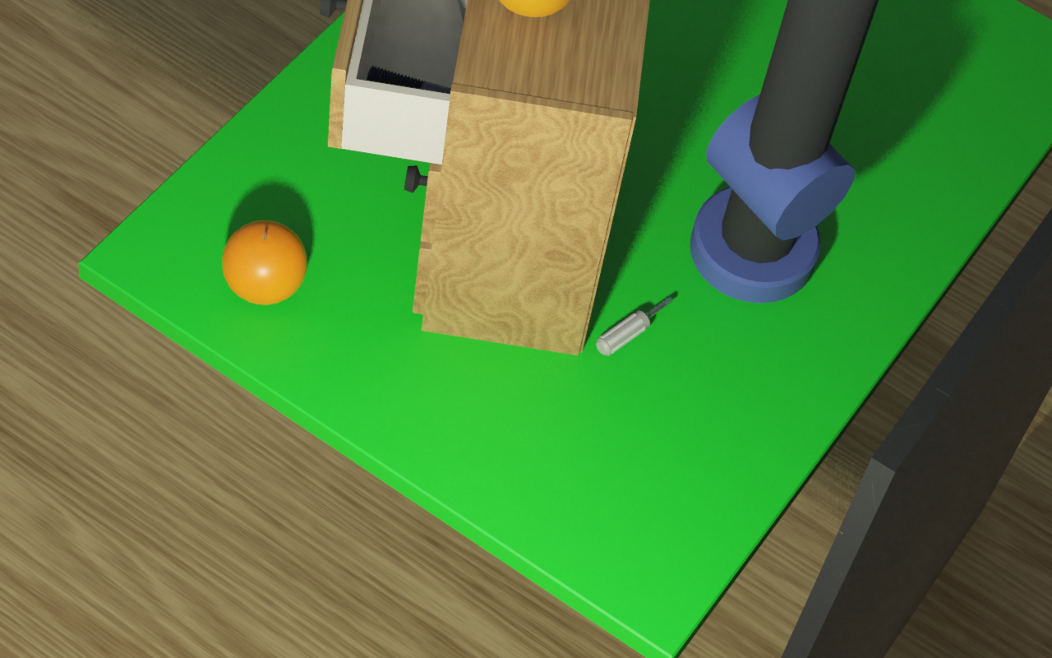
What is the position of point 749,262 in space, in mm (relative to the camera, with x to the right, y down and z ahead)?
(225, -66, 2271)

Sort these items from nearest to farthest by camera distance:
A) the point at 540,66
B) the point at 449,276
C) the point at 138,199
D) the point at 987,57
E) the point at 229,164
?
the point at 540,66
the point at 449,276
the point at 229,164
the point at 987,57
the point at 138,199

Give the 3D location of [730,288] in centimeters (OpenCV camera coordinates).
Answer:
(20.5, -4.1, 227.3)

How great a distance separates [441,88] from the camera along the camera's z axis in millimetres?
2044

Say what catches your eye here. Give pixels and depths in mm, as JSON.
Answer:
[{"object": "screwdriver", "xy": [628, 329], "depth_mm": 2227}]

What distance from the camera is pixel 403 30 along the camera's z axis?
211.1 cm

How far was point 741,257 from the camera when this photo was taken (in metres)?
2.273

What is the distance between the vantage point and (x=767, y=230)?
2227 millimetres

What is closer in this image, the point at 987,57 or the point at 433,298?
the point at 433,298

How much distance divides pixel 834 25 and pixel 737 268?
358 millimetres

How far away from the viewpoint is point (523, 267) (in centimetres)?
212.0

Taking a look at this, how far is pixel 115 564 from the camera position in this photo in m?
3.076

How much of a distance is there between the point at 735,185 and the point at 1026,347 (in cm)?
31.8

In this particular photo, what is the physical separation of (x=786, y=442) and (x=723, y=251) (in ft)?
0.694

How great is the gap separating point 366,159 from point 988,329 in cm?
82.4

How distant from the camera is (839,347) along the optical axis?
2267 mm

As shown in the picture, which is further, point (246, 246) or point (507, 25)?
point (246, 246)

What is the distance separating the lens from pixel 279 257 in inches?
85.39
